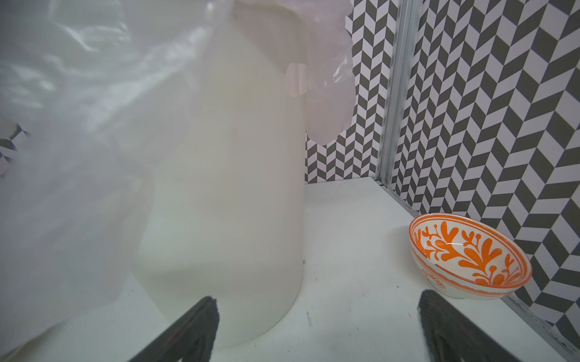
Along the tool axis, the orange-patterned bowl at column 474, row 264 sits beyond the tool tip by 14.0 centimetres.
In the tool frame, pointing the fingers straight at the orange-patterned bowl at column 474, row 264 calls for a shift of 22.7 centimetres to the right and 11.8 centimetres down.
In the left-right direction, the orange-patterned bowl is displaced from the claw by 22.7 centimetres to the right.
